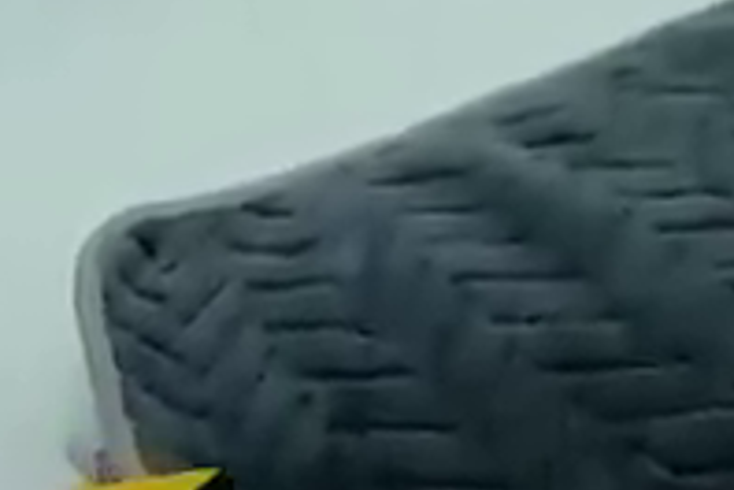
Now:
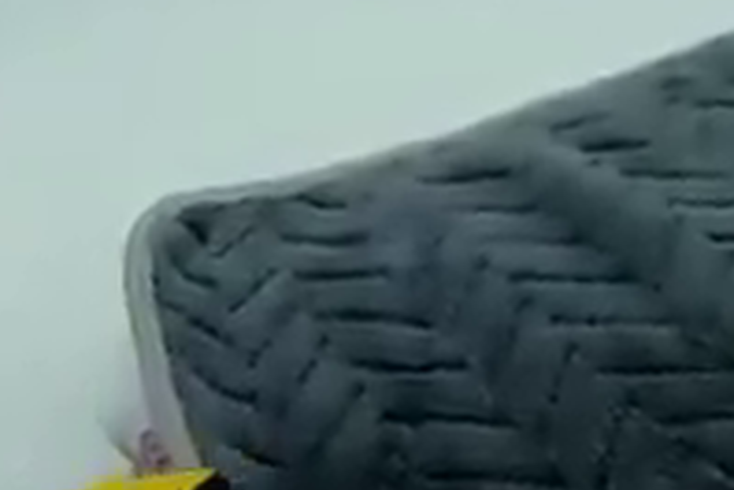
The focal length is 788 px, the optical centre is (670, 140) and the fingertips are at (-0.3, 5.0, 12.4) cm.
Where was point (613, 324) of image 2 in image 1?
[556, 323]
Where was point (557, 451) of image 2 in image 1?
[500, 454]
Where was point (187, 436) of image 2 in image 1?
[136, 454]
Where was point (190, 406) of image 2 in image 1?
[141, 424]
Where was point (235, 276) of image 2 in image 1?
[185, 290]
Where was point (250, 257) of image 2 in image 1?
[199, 270]
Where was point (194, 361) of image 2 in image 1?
[145, 379]
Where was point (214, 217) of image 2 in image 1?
[162, 232]
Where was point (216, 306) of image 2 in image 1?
[167, 321]
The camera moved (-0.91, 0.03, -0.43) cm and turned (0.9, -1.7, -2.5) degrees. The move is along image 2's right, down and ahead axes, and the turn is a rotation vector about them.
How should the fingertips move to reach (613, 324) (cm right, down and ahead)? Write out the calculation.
In image 1: (556, 323)
Lens distortion: small
Without the rotation = (556, 323) rotated by (-0.9, 1.7, 2.5) degrees = (571, 331)
Shift in x = 571 - 613 = -42 px
Pixels from centre = 571 - 670 = -99 px
Depth = (focal length * move right - pixels from centre * move ahead) / shift = (788 * (-0.91) - (-99) * (-0.43)) / (-42) = (-717.08 - 42.57) / (-42) = -759.65 / (-42) = 18.1 cm
Right of the camera = (x - centre x) * depth / focal length = (613 - 670) * 18.1 / 788 = -1.3 cm
Down from the camera = (y - centre y) * depth / focal length = (324 - 140) * 18.1 / 788 = 4.2 cm
From the fingertips = (right, down, depth) - fingertips = (-1.3, 4.2, 18.1) - (-0.3, 5.0, 12.4) = (-1.0, -0.8, 5.7) cm
Would closing now pinch that exact spot? no
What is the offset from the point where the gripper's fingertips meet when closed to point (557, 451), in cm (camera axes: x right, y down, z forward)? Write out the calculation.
In image 1: (500, 454)
Lens distortion: too large to triangulate
Depth by eye: about 14.8 cm
Right of the camera: about -2.3 cm
Down from the camera: about 6.2 cm
From the fingertips = (right, down, depth) - fingertips = (-2.3, 6.2, 14.8) - (-0.3, 5.0, 12.4) = (-2.0, 1.2, 2.4) cm
Would closing now pinch that exact spot? no
